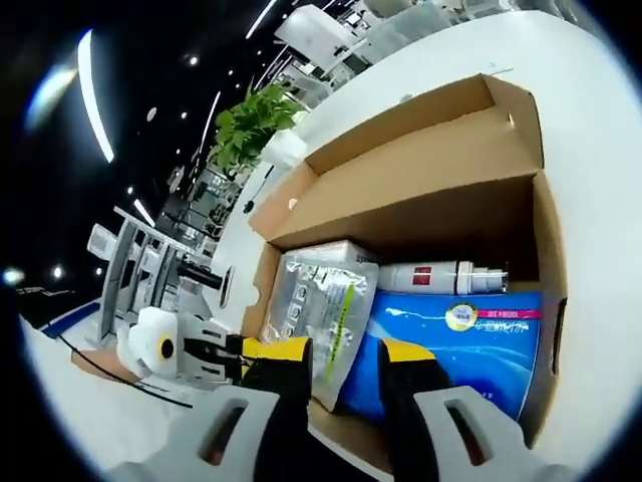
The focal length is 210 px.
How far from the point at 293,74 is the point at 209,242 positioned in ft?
15.02

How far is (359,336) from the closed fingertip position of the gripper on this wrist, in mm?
10

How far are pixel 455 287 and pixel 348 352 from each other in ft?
0.29

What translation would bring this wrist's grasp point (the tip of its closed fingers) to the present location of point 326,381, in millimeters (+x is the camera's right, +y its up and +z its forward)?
(-18, -46, 7)

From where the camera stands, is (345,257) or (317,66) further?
(317,66)

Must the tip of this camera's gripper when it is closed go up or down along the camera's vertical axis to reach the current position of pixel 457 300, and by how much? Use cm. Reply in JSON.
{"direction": "up", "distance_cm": 2.4}

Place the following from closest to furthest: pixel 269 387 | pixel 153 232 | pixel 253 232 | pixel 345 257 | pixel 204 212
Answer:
pixel 269 387 → pixel 345 257 → pixel 253 232 → pixel 153 232 → pixel 204 212

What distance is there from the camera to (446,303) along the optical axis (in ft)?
0.36

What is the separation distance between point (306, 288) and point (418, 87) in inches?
18.03

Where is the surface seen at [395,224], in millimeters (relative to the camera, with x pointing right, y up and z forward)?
(44, 15, 150)

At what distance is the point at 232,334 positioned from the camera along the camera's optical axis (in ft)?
0.69

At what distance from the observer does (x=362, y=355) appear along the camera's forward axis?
13.1 cm

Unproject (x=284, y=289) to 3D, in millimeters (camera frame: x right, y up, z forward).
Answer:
(-58, -50, 233)

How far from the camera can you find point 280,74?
410.0 cm

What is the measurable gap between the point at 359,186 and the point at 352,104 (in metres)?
0.56

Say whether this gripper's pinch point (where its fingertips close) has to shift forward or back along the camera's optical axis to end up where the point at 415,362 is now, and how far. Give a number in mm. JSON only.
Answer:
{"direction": "back", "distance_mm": 48}

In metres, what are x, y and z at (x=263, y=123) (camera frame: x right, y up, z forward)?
(-0.226, 0.383, 0.554)

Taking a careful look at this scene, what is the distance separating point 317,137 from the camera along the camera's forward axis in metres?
0.67

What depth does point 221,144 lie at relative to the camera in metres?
0.60

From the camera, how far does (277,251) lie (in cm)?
27.8

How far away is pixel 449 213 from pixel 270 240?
21.4 cm

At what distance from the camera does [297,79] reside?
6.284ft

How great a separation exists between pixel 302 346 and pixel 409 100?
25.7cm

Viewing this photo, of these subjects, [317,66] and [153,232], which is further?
[317,66]

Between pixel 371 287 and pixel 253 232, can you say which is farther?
pixel 253 232

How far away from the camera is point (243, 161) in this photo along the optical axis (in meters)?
0.66

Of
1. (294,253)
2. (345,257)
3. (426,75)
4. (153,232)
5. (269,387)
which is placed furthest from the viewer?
(153,232)
